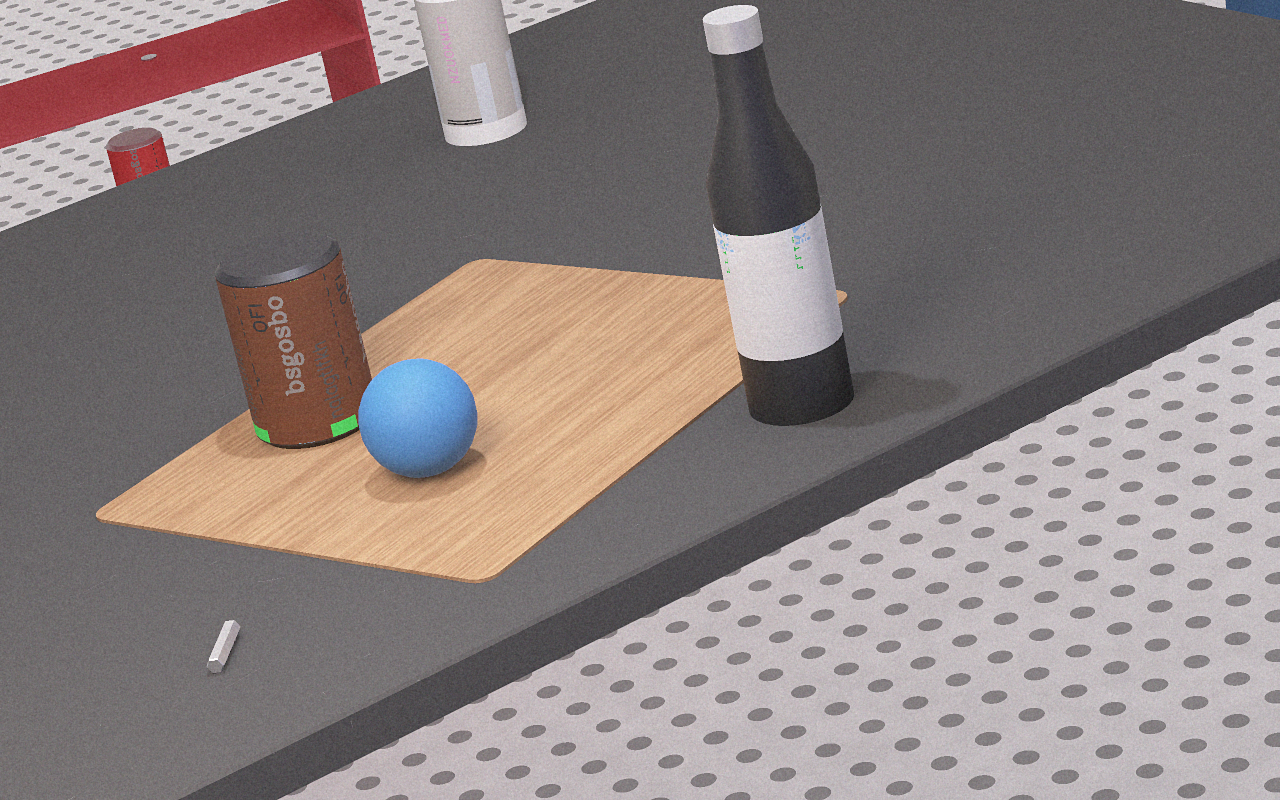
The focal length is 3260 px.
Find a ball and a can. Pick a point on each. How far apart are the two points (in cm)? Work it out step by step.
Ball: at (417, 418), depth ~ 179.6 cm
Can: at (295, 338), depth ~ 187.3 cm
Gap in the image plane ~ 8.8 cm
Depth gap = 187.3 - 179.6 = 7.7 cm
Total distance = sqrt(gap in the image plane**2 + depth gap**2) = sqrt(8.8**2 + 7.7**2) = 11.7 cm
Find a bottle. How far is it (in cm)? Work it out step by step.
Position in the image: (771, 238)
Edges: (713, 225), (820, 205)
Apparent span = sqrt((820 - 713)**2 + (225 - 205)**2) = 109 px
Real span ~ 5.9 cm
Distance = focal length * real span / apparent span = 3260 * 5.9 / 109 = 176.5 cm
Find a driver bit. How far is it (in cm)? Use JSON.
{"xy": [223, 646], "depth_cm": 167.8}
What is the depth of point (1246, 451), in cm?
365.5
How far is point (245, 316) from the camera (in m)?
1.873
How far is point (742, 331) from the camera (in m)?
1.803
